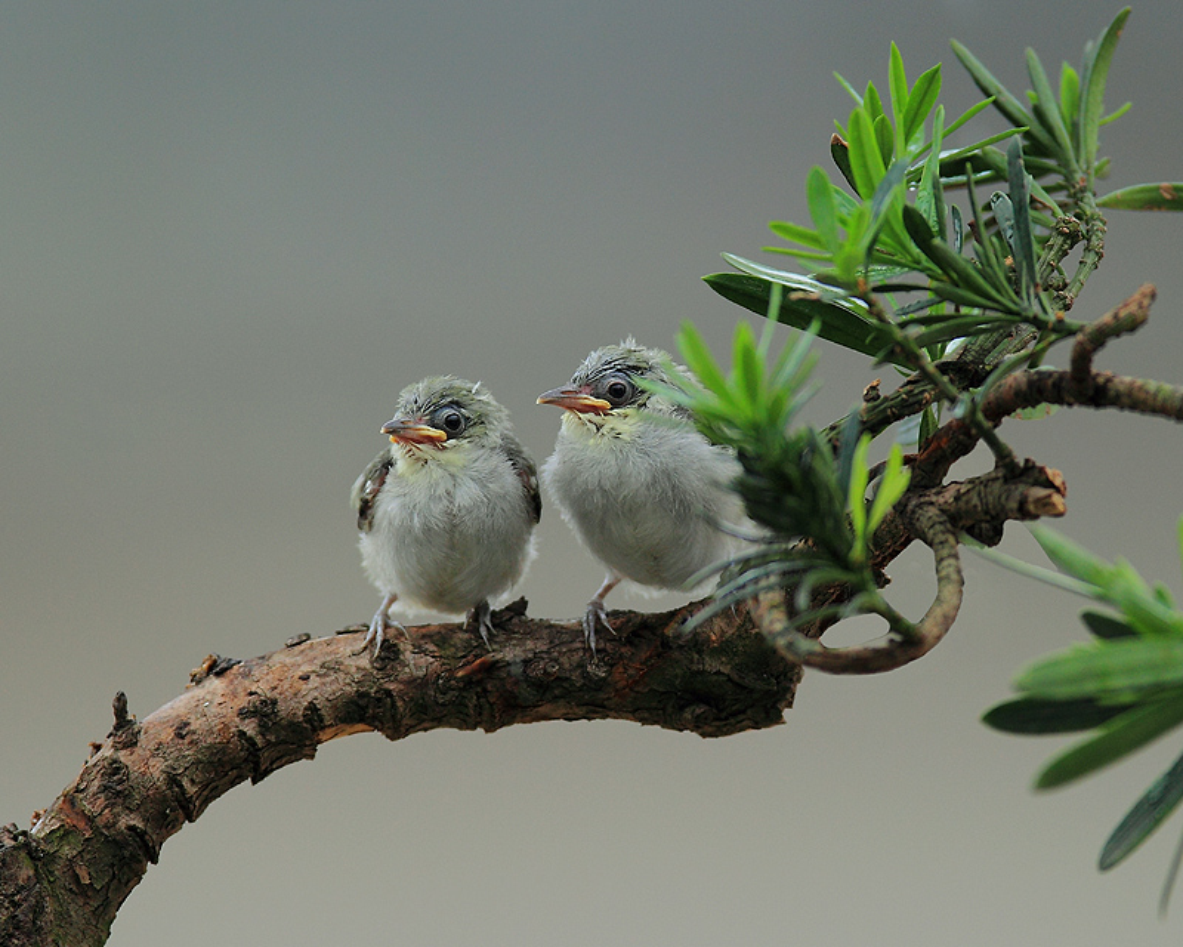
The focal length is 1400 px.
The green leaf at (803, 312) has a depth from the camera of 299 millimeters.
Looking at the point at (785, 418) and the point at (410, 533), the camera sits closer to the point at (785, 418).
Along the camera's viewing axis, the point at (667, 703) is 363 millimeters out.
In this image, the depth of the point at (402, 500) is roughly 420 millimeters.
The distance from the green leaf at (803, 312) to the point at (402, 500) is 163 millimeters.
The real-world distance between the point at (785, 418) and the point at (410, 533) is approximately 208 millimeters.
